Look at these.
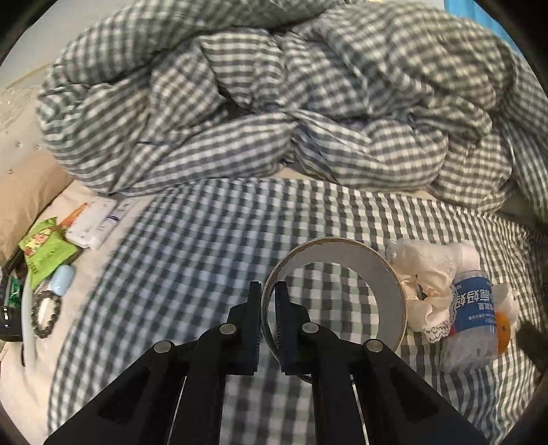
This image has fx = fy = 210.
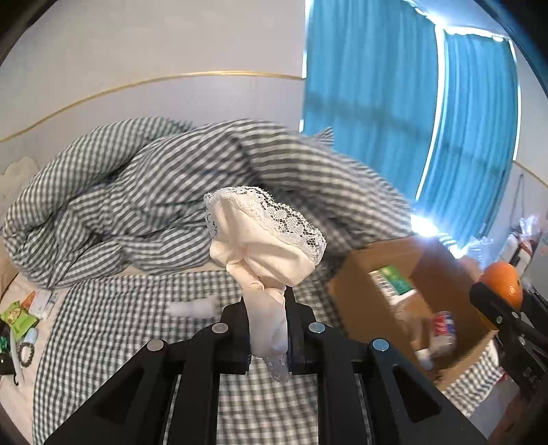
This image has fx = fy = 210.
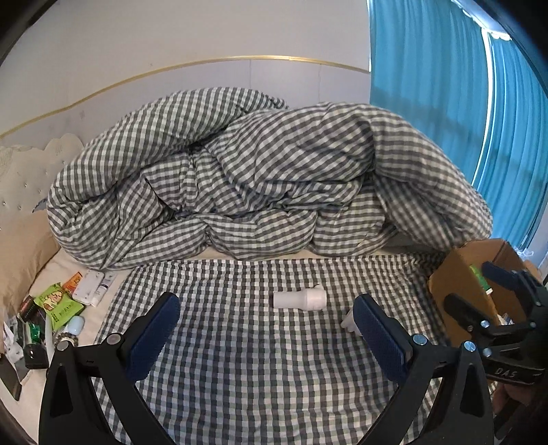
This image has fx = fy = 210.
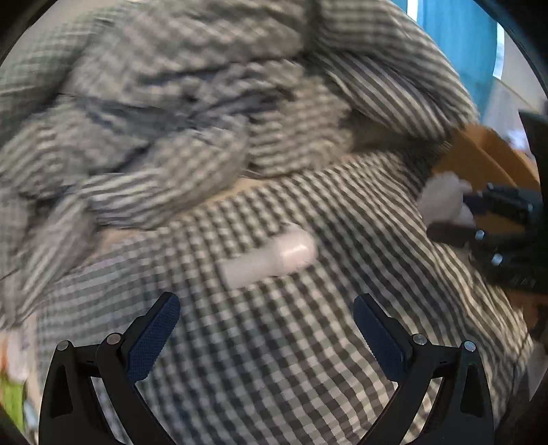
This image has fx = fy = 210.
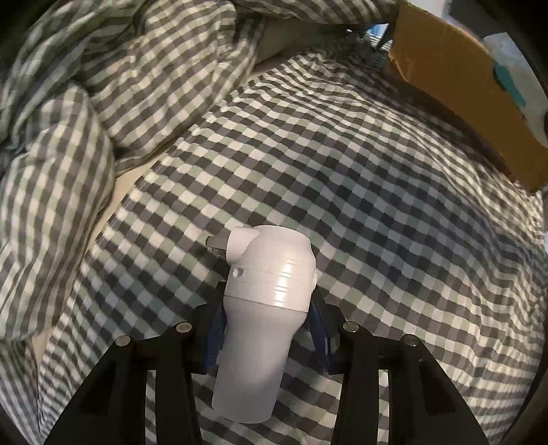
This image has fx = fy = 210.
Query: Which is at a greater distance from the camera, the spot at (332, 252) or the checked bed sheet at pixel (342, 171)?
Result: checked bed sheet at pixel (342, 171)
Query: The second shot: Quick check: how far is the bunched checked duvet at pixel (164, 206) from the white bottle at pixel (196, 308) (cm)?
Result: 22.7
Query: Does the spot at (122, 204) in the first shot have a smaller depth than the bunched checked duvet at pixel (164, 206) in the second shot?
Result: yes
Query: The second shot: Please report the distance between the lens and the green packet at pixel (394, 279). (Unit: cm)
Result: 37.8
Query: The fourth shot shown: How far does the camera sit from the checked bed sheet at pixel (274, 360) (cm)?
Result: 17.0
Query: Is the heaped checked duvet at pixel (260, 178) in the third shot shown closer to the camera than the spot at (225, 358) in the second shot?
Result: no
